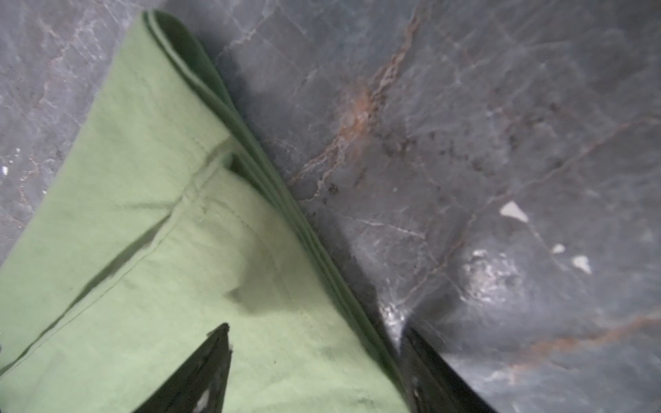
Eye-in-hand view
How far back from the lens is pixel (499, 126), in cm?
6.8 centimetres.

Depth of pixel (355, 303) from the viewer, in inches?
3.8 inches.

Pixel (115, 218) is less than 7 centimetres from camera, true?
No.

